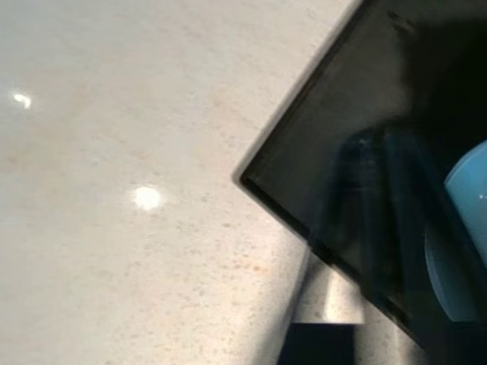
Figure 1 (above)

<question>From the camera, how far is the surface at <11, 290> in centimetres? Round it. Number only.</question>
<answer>50</answer>
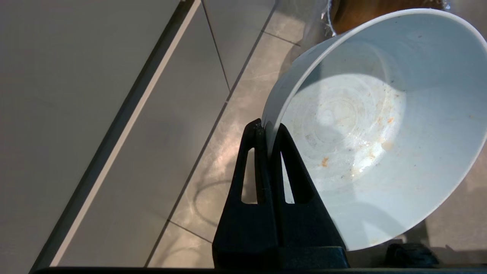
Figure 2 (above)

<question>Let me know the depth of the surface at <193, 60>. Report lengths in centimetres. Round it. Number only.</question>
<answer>34</answer>
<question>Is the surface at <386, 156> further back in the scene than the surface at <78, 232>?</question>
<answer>No</answer>
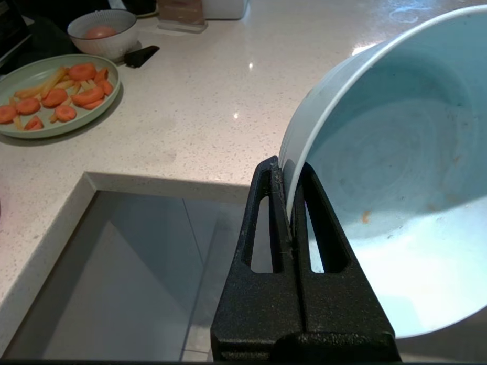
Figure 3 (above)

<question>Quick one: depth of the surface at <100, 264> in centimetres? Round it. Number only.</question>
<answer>51</answer>
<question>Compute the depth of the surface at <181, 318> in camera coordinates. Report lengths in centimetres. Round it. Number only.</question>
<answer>92</answer>
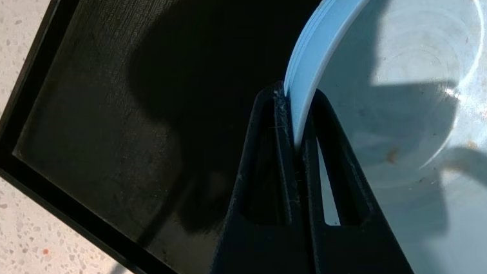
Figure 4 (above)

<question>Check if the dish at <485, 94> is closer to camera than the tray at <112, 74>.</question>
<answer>Yes</answer>
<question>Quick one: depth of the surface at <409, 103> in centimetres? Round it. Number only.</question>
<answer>16</answer>
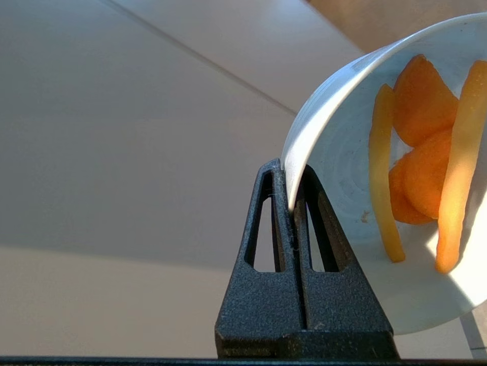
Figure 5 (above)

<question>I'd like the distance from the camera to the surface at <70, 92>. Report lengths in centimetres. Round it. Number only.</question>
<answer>24</answer>
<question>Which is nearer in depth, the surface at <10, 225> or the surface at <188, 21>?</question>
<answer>surface at <10, 225></answer>
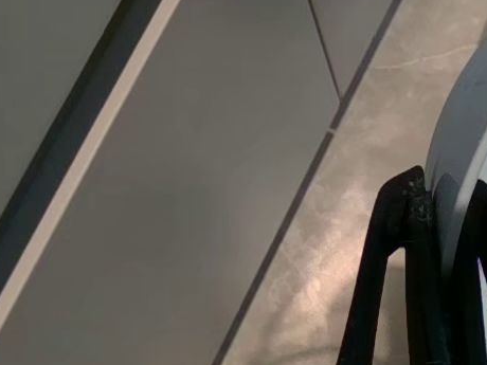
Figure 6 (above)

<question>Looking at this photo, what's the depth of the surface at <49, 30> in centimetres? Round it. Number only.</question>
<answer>25</answer>
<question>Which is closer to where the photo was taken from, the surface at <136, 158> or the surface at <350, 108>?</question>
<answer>surface at <136, 158></answer>
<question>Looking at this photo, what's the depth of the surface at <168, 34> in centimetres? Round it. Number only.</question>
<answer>31</answer>
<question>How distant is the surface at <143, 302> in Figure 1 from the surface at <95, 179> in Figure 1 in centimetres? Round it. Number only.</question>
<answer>10</answer>
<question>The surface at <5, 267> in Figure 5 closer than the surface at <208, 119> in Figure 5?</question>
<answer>Yes</answer>
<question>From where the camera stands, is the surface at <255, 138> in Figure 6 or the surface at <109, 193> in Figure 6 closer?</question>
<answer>surface at <109, 193> in Figure 6</answer>
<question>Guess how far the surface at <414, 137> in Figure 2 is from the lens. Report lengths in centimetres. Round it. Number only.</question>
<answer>18</answer>
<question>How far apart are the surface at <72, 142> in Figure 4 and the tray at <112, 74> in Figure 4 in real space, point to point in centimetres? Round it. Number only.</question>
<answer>5</answer>
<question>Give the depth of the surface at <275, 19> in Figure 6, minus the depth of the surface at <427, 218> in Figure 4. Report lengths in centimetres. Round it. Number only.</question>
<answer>24</answer>
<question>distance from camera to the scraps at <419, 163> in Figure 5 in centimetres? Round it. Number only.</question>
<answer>17</answer>
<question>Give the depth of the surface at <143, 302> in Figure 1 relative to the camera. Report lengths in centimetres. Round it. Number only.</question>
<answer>44</answer>
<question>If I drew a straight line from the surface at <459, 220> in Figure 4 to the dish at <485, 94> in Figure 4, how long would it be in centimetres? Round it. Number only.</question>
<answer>5</answer>
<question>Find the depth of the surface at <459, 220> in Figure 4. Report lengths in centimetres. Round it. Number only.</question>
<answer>16</answer>
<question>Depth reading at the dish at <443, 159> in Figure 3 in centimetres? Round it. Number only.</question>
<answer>20</answer>
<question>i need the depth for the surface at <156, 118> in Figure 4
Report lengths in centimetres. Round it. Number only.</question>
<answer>22</answer>
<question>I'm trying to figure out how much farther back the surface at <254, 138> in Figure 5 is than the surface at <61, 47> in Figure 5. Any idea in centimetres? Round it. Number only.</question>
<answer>10</answer>
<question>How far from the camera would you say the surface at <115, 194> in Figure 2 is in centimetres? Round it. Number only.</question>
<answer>30</answer>
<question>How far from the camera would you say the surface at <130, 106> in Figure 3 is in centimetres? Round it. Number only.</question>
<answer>52</answer>
